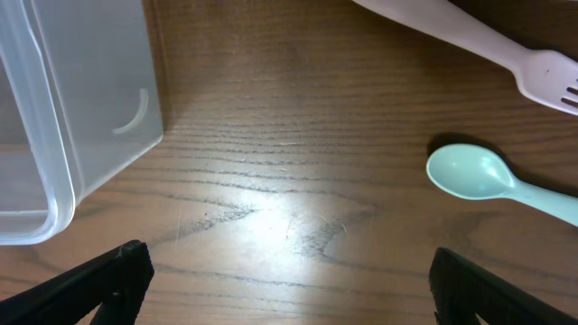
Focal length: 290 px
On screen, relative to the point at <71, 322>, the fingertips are higher.
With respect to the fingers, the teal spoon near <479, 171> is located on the right.
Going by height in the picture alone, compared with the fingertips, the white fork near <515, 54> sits higher.
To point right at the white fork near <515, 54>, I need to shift 12.1 centimeters right and 5.9 centimeters up.
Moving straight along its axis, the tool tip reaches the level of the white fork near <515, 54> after 9.3 centimeters.
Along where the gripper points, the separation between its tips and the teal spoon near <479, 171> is 8.7 centimeters.
